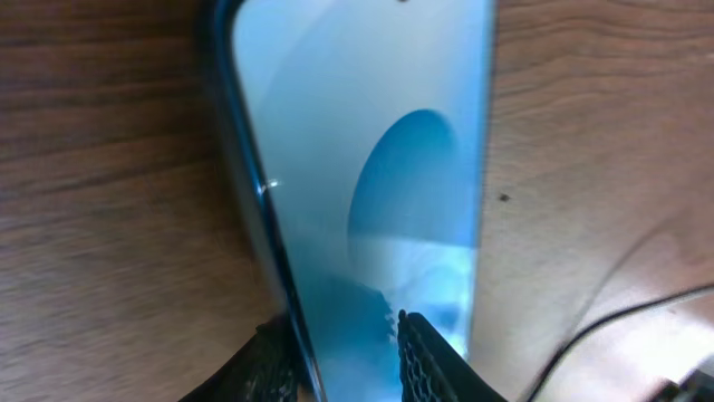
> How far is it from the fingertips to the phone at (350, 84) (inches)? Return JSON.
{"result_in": 2.4}
